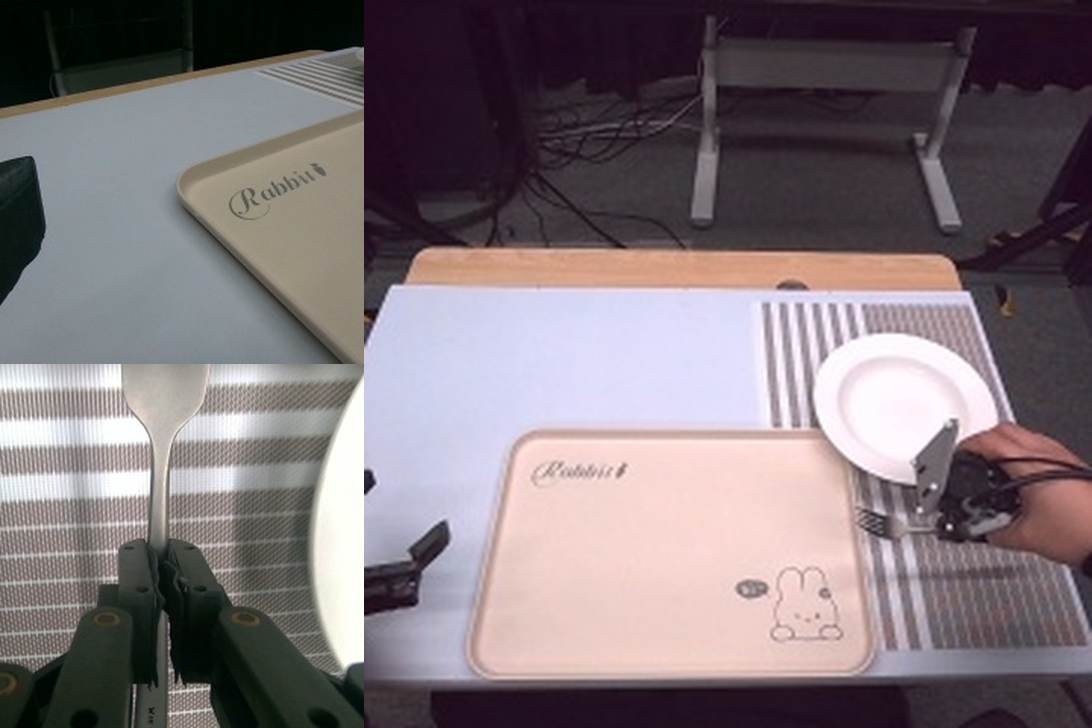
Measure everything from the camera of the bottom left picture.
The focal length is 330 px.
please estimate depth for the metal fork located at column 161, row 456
About 9.0 centimetres

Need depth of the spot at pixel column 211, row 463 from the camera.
About 15.2 centimetres

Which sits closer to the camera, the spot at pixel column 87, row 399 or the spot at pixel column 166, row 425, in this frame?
The spot at pixel column 166, row 425

